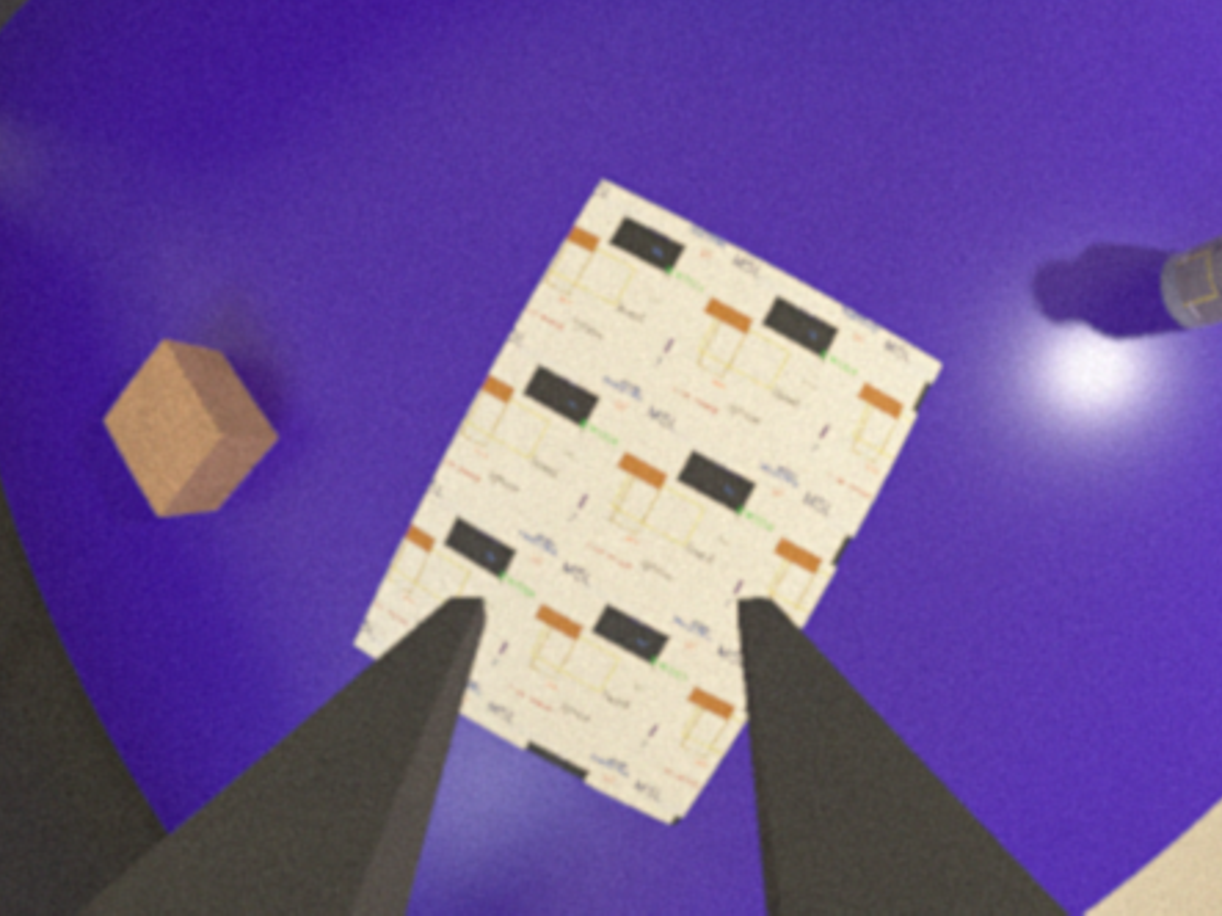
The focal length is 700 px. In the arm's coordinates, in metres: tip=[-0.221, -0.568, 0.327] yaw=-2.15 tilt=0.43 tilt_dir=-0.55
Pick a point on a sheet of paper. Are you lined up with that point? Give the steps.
Sheet of paper: pixel (649, 495)
Going straight down, the gripper lands at: (666, 494)
Error right in the image ≈ -0.009 m
Error up in the image ≈ 0.000 m
Image right, in the arm's axes = (cos(yaw), sin(yaw)) = (cos(-2.15), sin(-2.15)) = (-0.547, -0.837)
Image up, in the arm's axes = (-sin(yaw), cos(yaw)) = (0.837, -0.547)
Move = error right × image right + error up × image up = -0.009 × (-0.547, -0.837) + 0.000 × (0.837, -0.547) = (0.005, 0.008) m
New position = tip + move = (-0.221, -0.568) + (0.005, 0.008) = (-0.216, -0.560) m
Distance to move = √(0.005² + 0.008²) = 0.009 m
Lined up (within 0.02 m)? 0.009 < 0.02, so yes
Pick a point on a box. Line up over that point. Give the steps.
Box: pixel (188, 429)
Going straight down, the gripper lands at: (666, 494)
Error right in the image ≈ -0.250 m
Error up in the image ≈ 0.036 m
Image right, in the arm's axes = (cos(yaw), sin(yaw)) = (cos(-2.15), sin(-2.15)) = (-0.547, -0.837)
Image up, in the arm's axes = (-sin(yaw), cos(yaw)) = (0.837, -0.547)
Move = error right × image right + error up × image up = -0.250 × (-0.547, -0.837) + 0.036 × (0.837, -0.547) = (0.167, 0.190) m
New position = tip + move = (-0.221, -0.568) + (0.167, 0.190) = (-0.054, -0.378) m
Distance to move = √(0.167² + 0.190²) = 0.253 m
Lined up before the move (within 0.02 m)? 0.253 ≥ 0.02, so no
